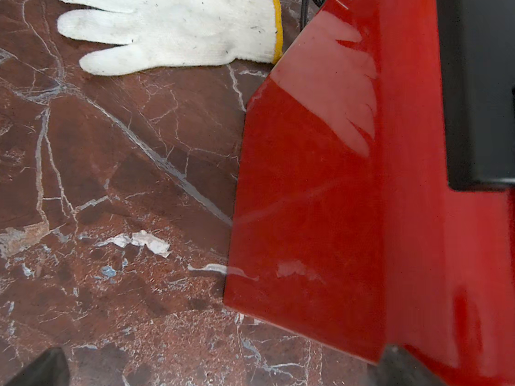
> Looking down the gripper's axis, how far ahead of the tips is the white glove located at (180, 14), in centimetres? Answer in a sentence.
Measured along the approach axis, the fingertips are short of the white glove located at (180, 14) by 26.8 cm.
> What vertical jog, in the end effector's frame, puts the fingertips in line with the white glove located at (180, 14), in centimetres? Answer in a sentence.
The gripper's vertical error to the white glove located at (180, 14), expressed in its own frame, is 9.2 cm up.
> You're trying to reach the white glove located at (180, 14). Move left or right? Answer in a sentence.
The white glove located at (180, 14) lies to the gripper's left.
